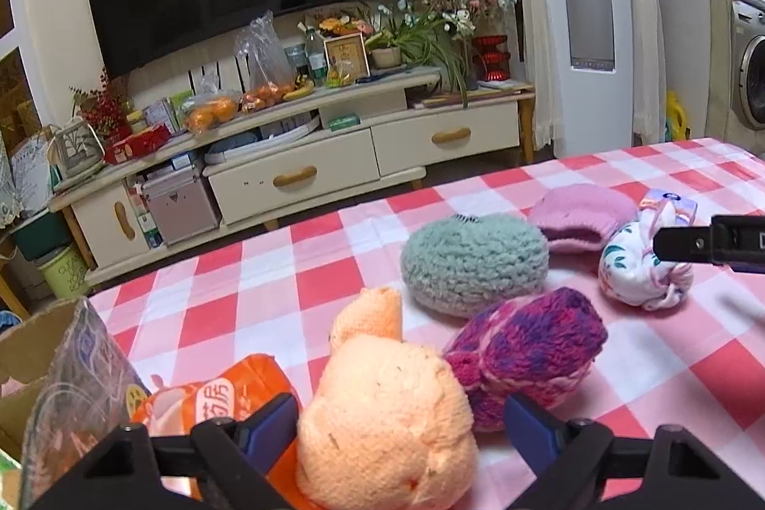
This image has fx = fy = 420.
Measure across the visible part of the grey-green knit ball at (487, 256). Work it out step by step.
Physical span ≈ 9.6 cm
Endpoints: (405, 286), (544, 236)
Span in pixels = √((544 - 405)² + (286 - 236)²) = 148 px
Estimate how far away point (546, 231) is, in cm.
28.4
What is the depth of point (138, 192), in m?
1.072
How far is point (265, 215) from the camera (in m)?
1.241
